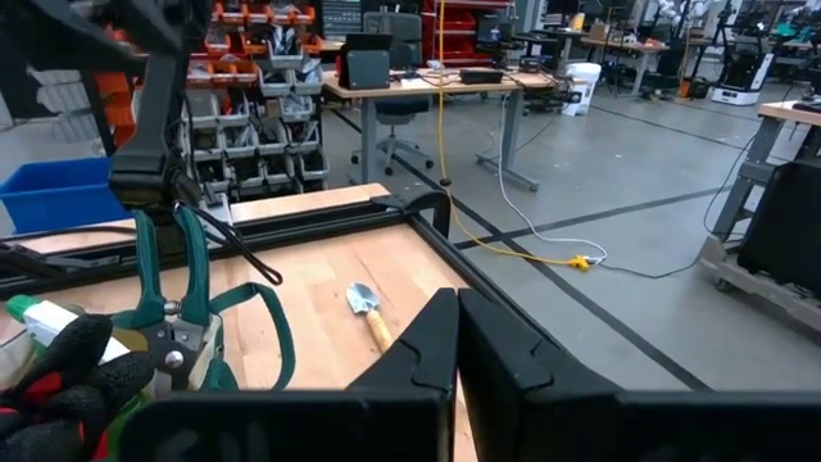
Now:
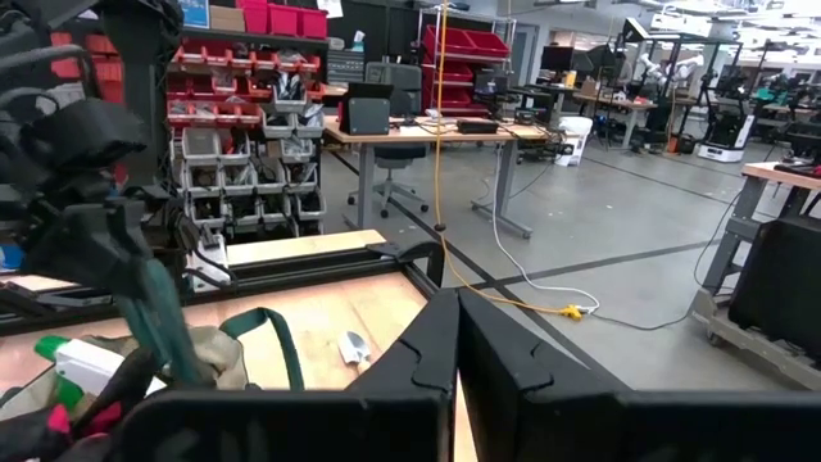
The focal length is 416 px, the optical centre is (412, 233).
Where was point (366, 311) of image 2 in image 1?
[373, 262]
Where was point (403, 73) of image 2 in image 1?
[402, 23]
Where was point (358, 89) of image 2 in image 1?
[356, 40]
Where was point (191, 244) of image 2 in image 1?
[192, 202]
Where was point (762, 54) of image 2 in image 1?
out of view
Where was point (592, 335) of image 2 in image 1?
[600, 285]
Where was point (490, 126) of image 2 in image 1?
[494, 75]
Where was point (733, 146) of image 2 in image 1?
[749, 88]
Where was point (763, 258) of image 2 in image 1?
[776, 202]
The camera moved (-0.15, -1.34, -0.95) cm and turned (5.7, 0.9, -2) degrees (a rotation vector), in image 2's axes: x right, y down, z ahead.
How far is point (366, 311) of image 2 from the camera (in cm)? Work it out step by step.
Match in image 1: (373, 262)
Lens distortion: small
Without the rotation = (373, 262) rotated by (-5.7, -0.9, 2) degrees = (364, 303)
Parallax in y = 303 − 311 = -8 px, too small to triangulate
Estimated depth ≈ 62.5 cm
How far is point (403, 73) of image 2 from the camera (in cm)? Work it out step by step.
Match in image 1: (402, 23)
Lens distortion: small
Without the rotation = (402, 23) rotated by (-5.7, -0.9, 2) degrees = (402, 72)
Parallax in x = 402 − 403 = -1 px, too small to triangulate
Estimated depth ≈ 344.7 cm
